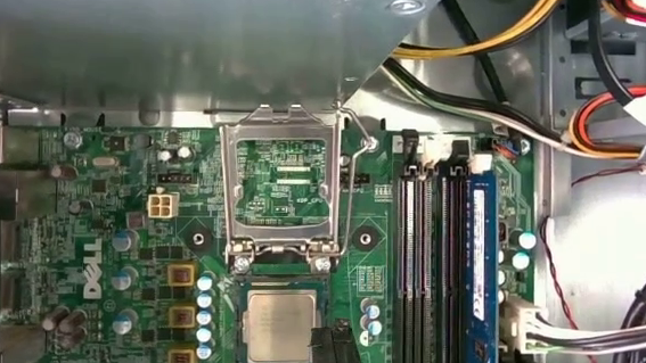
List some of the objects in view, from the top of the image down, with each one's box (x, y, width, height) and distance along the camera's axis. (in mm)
1. black cable bundle: [383, 57, 178, 83]; 197 mm
2. metal CPU socket bracket: [220, 106, 121, 166]; 200 mm
3. white power connector: [499, 296, 49, 58]; 191 mm

